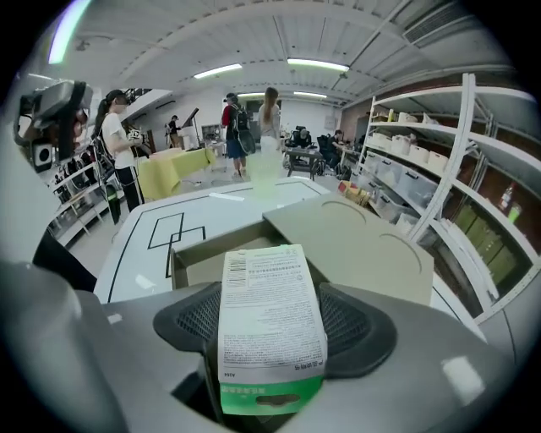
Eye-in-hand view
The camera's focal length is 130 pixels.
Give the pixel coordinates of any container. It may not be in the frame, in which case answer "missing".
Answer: (198, 250)
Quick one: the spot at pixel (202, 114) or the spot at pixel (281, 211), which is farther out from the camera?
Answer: spot at pixel (202, 114)
